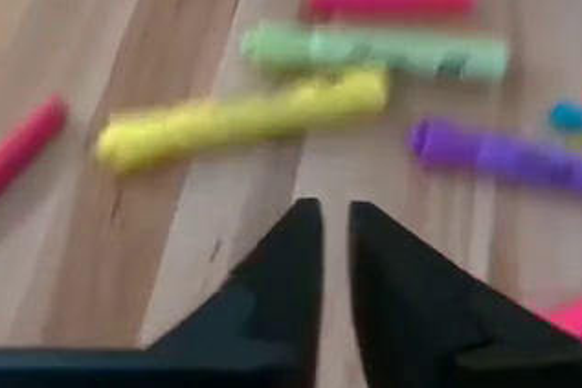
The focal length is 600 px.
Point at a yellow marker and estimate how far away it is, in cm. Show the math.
Position in the image: (145, 138)
Edge pixels: (96, 148), (385, 90)
Apparent size = sqrt((385 - 96)**2 + (148 - 90)**2) = 295 px
Physical size ~ 12.0 cm
Depth = focal length * physical size / apparent size = 600 * 12.0 / 295 = 24.4 cm
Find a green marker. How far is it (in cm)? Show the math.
Position in the image: (283, 46)
Edge pixels: (243, 43), (506, 59)
Apparent size = sqrt((506 - 243)**2 + (59 - 43)**2) = 263 px
Physical size ~ 12.0 cm
Depth = focal length * physical size / apparent size = 600 * 12.0 / 263 = 27.4 cm
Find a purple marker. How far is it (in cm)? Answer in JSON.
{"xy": [452, 148], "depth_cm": 25.2}
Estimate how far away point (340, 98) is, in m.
0.249
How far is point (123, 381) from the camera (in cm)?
3.4
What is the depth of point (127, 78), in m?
0.252
